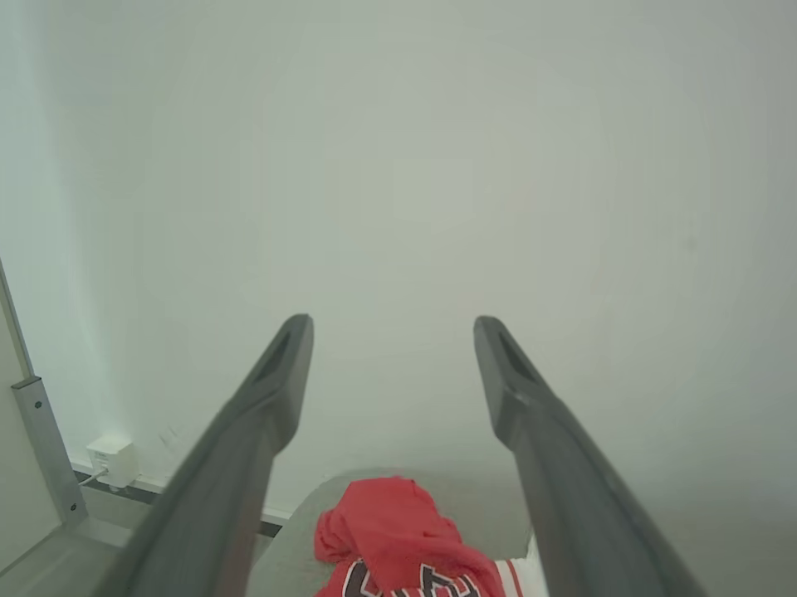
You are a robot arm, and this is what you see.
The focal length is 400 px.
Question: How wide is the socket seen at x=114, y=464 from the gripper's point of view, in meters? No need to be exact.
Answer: 0.09 m

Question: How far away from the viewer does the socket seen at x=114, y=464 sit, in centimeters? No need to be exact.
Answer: 84 cm

